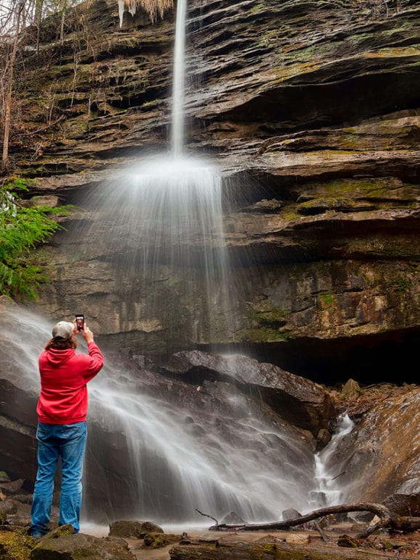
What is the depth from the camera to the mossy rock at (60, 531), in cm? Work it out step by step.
Edges: (46, 536), (73, 529)
Actual size across the view ≈ 22.2 cm
Size in pixels = √((73 - 46)² + (536 - 529)²) = 28 px
Focal length ≈ 450 px
Distance from the camera = focal length · actual size / size in pixels = 450 · 22.2 / 28 = 356.8 cm
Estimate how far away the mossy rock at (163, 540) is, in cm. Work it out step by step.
Edges: (143, 540), (179, 540)
Actual size across the view ≈ 33.5 cm
Size in pixels = 179 - 143 = 36 px
Distance from the camera = focal length · actual size / size in pixels = 450 · 33.5 / 36 = 418.8 cm
